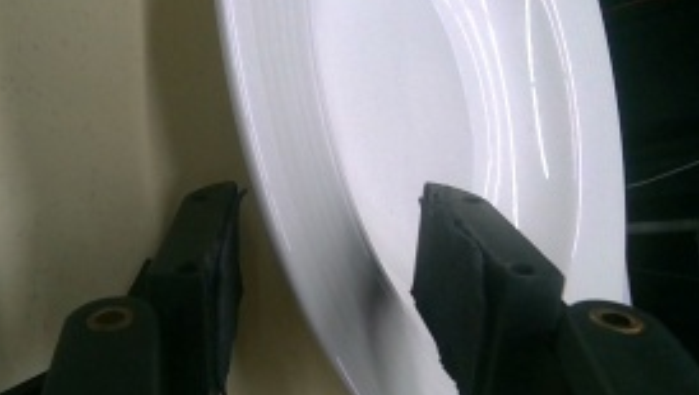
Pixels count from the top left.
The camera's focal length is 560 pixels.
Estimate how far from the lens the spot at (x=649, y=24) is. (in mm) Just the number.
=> 1589
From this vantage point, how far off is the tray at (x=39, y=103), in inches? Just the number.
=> 3.3
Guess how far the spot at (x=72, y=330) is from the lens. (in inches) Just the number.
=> 2.5
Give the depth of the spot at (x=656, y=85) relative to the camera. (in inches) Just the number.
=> 61.2
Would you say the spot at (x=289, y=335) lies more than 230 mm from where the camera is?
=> No.
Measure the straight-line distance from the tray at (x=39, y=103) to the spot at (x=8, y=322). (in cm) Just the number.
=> 3.6
